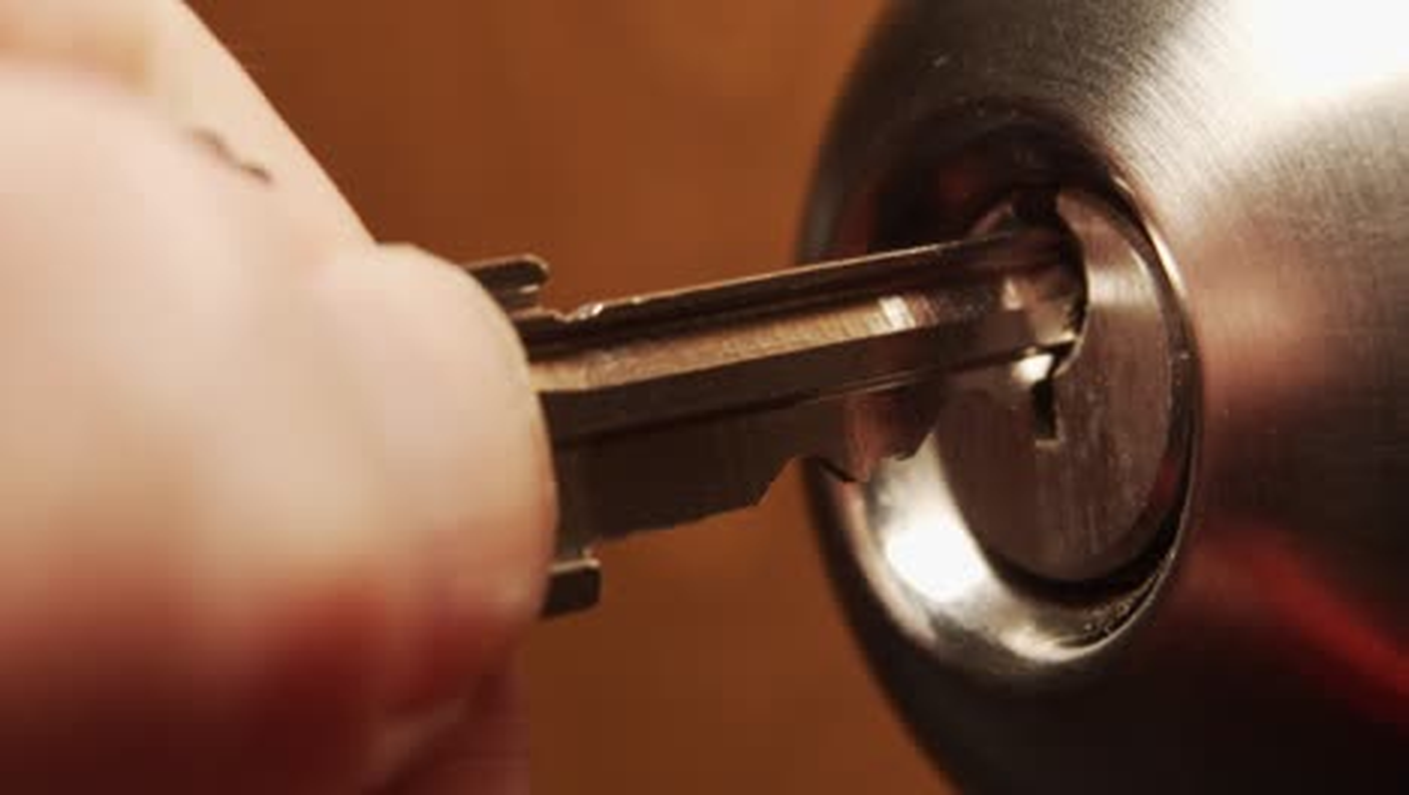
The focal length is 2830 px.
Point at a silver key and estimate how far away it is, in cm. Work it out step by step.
Position in the image: (766, 374)
Endpoints: (555, 441), (1079, 278)
Size in pixels = √((1079 − 555)² + (441 − 278)²) = 549 px
Actual size ≈ 2.0 cm
Distance from the camera = focal length × actual size ÷ size in pixels = 2830 × 2.0 ÷ 549 = 10.3 cm
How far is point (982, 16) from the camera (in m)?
0.115
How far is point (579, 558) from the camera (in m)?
0.094
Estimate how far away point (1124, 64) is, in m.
0.108
